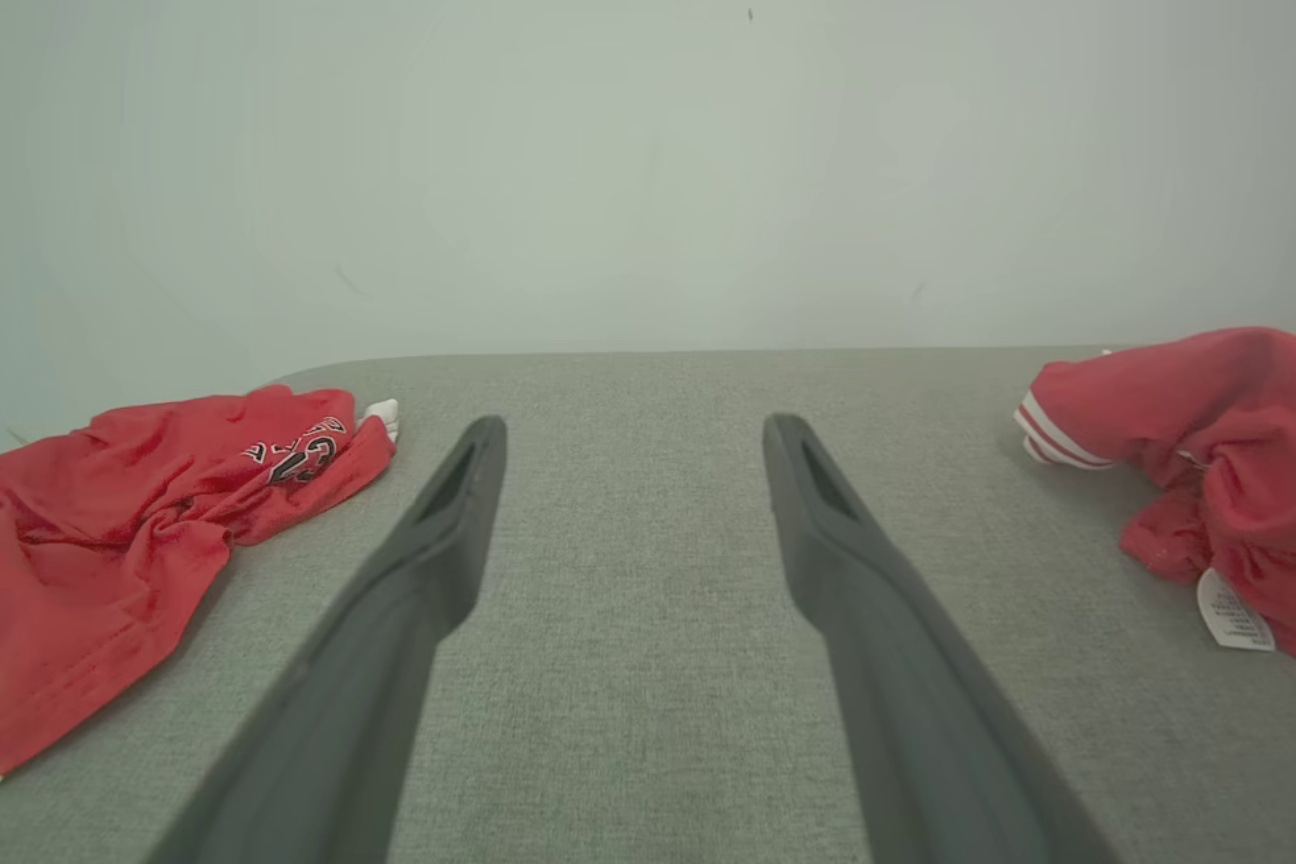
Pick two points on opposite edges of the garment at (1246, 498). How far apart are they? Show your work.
Actual size ≈ 11.6 cm
Endpoints: (1209, 630), (1292, 334)
Size in the image = √((1292 - 1209)² + (630 - 334)²) = 307 px
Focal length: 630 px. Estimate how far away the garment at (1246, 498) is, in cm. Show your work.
Distance = focal length · actual size / size in the image = 630 · 11.6 / 307 = 23.8 cm
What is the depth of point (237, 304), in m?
0.66
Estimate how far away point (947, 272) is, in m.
0.64
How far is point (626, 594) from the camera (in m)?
0.27
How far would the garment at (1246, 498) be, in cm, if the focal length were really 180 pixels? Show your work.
Distance = focal length · actual size / size in the image = 180 · 11.6 / 307 = 6.8 cm
